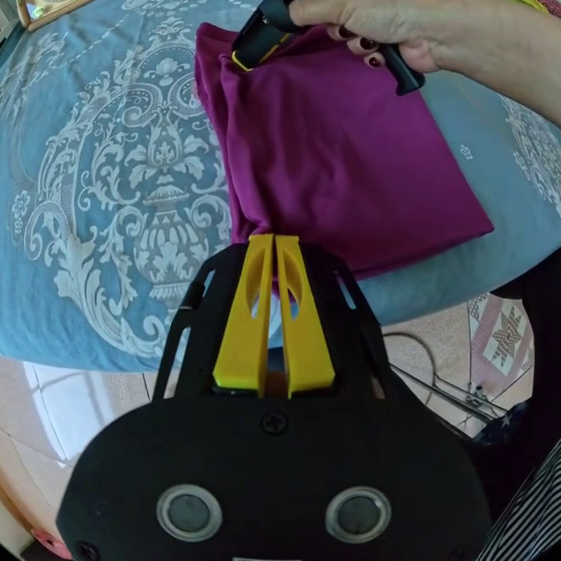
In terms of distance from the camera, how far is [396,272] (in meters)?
0.273

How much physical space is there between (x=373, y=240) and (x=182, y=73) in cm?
40.3

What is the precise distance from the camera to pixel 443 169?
0.285m

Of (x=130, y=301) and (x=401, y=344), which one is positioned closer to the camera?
(x=130, y=301)

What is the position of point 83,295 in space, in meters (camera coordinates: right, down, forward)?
(-0.253, 0.029, 0.240)

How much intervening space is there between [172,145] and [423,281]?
1.270 feet

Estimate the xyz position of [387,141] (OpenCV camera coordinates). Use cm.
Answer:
(15.6, -19.2, 27.5)

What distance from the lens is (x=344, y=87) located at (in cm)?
27.4

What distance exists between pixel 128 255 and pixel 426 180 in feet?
1.350

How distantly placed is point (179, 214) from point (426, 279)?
326mm

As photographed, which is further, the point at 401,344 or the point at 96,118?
the point at 401,344

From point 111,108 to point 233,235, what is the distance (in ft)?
1.051

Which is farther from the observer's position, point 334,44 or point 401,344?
point 401,344

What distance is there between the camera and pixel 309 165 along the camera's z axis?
0.245 m

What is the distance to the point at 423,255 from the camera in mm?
262

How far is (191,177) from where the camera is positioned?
0.266 meters

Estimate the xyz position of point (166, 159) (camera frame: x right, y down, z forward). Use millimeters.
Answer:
(-154, -158, 265)

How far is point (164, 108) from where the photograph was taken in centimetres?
26.7

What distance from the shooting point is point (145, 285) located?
249mm

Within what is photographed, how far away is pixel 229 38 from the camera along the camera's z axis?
25.1cm

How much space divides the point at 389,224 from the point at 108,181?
37.8 centimetres
